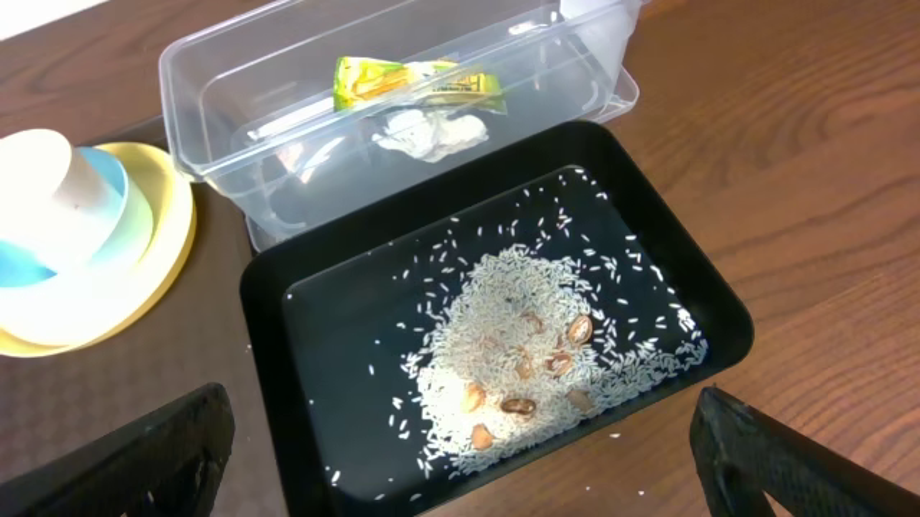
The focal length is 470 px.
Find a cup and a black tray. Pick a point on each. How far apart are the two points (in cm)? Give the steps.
Cup: at (59, 200), depth ≈ 29.5 cm
Black tray: at (327, 292), depth ≈ 33.0 cm
Difference in the image plane ≈ 17.3 cm
Depth difference = 33.0 - 29.5 = 3.5 cm
Total distance = √(difference in the image plane² + depth difference²) = √(17.3² + 3.5²) = 17.7 cm
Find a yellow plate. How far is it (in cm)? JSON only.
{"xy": [148, 162], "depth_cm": 38.3}
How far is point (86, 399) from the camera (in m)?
0.318
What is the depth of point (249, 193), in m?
0.294
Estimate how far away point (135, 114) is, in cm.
44.3
